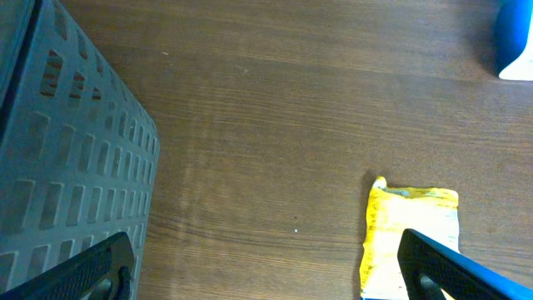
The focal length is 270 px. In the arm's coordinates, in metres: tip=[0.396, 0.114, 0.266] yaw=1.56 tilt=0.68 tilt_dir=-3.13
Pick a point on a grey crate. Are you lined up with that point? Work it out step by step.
Grey crate: pixel (80, 146)
Going straight down, the gripper lands at: (269, 222)
Gap right in the image ≈ -0.136 m
Gap up in the image ≈ 0.058 m
Image right, in the arm's axes = (cos(yaw), sin(yaw)) = (cos(1.56), sin(1.56)) = (0.011, 1.000)
Image up, in the arm's axes = (-sin(yaw), cos(yaw)) = (-1.000, 0.011)
Move = gap right × image right + gap up × image up = -0.136 × (0.011, 1.000) + 0.058 × (-1.000, 0.011) = (-0.059, -0.135) m
New position = tip + move = (0.396, 0.114) + (-0.059, -0.135) = (0.337, -0.021) m
Distance to move = √((-0.059)² + (-0.135)²) = 0.147 m
Lined up (within 0.02 m)? 0.147 ≥ 0.02, so no
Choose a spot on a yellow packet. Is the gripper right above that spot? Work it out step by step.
Yellow packet: pixel (404, 207)
Going straight down, the gripper lands at: (269, 222)
Gap right in the image ≈ 0.173 m
Gap up in the image ≈ 0.019 m
Image right, in the arm's axes = (cos(yaw), sin(yaw)) = (cos(1.56), sin(1.56)) = (0.011, 1.000)
Image up, in the arm's axes = (-sin(yaw), cos(yaw)) = (-1.000, 0.011)
Move = gap right × image right + gap up × image up = 0.173 × (0.011, 1.000) + 0.019 × (-1.000, 0.011) = (-0.017, 0.173) m
New position = tip + move = (0.396, 0.114) + (-0.017, 0.173) = (0.379, 0.287) m
Distance to move = √((-0.017)² + 0.173²) = 0.174 m
Lined up (within 0.02 m)? 0.174 ≥ 0.02, so no
